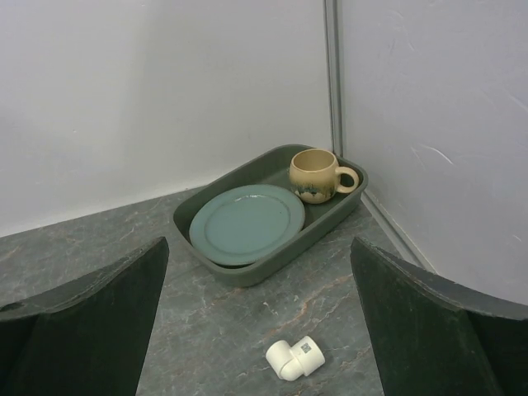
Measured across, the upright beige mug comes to 10 cm.
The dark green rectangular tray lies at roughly 47 cm from the camera.
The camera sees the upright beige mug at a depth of 59 cm.
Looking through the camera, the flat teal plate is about 61 cm away.
